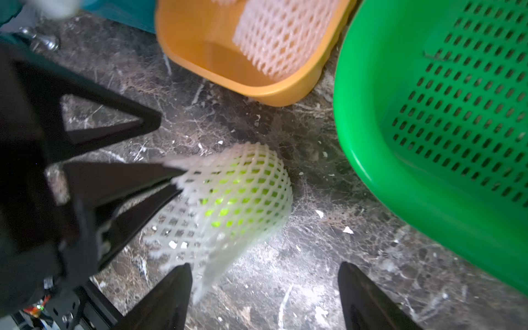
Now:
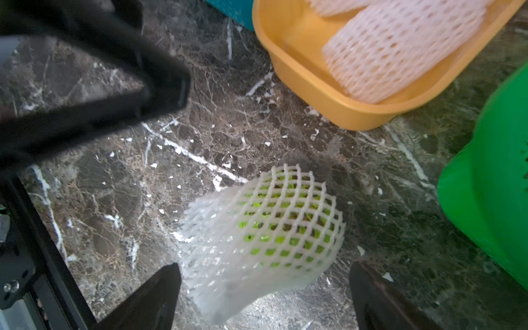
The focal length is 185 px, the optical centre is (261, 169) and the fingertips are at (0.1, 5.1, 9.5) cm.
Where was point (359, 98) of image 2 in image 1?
[276, 76]
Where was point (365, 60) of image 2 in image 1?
[265, 40]
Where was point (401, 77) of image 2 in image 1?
[303, 44]
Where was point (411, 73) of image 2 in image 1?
[311, 36]
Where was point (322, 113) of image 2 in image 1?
[257, 99]
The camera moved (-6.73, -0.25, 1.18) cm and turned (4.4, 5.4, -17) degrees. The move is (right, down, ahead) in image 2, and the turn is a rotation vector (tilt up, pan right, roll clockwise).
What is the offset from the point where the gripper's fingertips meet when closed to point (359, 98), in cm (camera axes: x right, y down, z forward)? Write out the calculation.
Same point in image 1: (276, 76)
Lens distortion: small
With the camera's turn undone = (276, 76) rotated by (-4.4, -5.4, 17) degrees = (282, 99)
Disparity in x = 282 - 359 = -77 px
Pixels from centre = 282 - 261 = 21 px
Depth = (focal length * move right - pixels from centre * move ahead) / disparity = (185 * (-6.73) - 21 * 1.18) / (-77) = (-1245.05 - 24.78) / (-77) = -1269.83 / (-77) = 16.5 cm
Right of the camera ~ 8.7 cm
Down from the camera ~ -5.9 cm
Offset = (right, down, depth) - fingertips = (8.7, -5.9, 16.5) - (0.1, 5.1, 9.5) = (8.6, -11.0, 7.0) cm
Between the fingers? no
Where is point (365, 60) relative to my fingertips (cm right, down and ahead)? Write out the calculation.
Same point in image 1: (265, 40)
Lens distortion: small
With the camera's turn undone = (265, 40) rotated by (-4.4, -5.4, 17) degrees = (282, 65)
Disparity in x = 282 - 365 = -83 px
Pixels from centre = 282 - 261 = 21 px
Depth = (focal length * move right - pixels from centre * move ahead) / disparity = (185 * (-6.73) - 21 * 1.18) / (-83) = (-1245.05 - 24.78) / (-83) = -1269.83 / (-83) = 15.3 cm
Right of the camera ~ 8.6 cm
Down from the camera ~ -8.4 cm
Offset = (right, down, depth) - fingertips = (8.6, -8.4, 15.3) - (0.1, 5.1, 9.5) = (8.5, -13.5, 5.8) cm
Between the fingers? no
